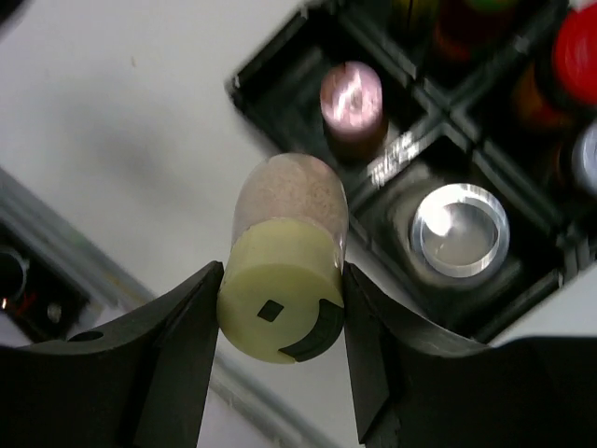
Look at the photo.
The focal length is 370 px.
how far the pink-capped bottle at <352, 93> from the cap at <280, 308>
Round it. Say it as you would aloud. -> twenty centimetres
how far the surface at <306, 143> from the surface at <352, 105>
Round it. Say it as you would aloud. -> twelve centimetres
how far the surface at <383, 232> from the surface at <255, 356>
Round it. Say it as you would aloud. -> twenty-six centimetres
